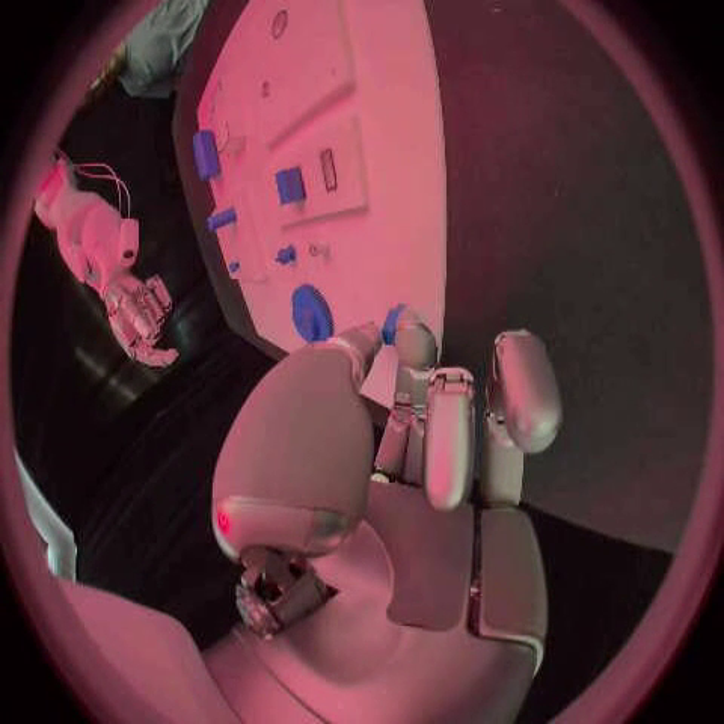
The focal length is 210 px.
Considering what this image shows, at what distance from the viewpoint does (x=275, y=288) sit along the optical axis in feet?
0.84

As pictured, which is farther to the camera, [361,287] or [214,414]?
[214,414]

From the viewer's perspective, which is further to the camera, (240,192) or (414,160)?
(240,192)

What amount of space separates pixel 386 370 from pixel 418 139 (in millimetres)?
159

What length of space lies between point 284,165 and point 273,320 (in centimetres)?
20.2

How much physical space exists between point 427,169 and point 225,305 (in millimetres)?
573

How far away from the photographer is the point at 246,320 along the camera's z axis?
406 mm

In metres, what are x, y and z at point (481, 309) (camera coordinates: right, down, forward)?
(0.074, -0.027, 0.118)

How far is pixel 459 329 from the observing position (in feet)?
0.44

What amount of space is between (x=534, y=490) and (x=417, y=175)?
26.5 cm

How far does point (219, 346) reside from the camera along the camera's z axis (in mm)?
1095

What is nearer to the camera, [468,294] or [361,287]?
[468,294]

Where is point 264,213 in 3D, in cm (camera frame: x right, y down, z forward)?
(-11.4, -13.3, 18.9)

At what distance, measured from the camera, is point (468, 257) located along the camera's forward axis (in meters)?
0.11

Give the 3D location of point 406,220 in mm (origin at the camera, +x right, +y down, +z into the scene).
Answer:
(25, -72, 117)

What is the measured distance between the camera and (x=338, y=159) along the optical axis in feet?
0.37

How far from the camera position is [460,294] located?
122mm

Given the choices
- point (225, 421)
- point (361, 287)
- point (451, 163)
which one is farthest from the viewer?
point (225, 421)

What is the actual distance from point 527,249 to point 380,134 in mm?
100

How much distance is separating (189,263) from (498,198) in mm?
1198

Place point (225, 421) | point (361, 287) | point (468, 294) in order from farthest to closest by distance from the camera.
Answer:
point (225, 421) > point (361, 287) > point (468, 294)

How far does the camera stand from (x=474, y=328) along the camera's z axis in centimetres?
12.7

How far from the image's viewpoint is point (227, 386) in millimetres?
902
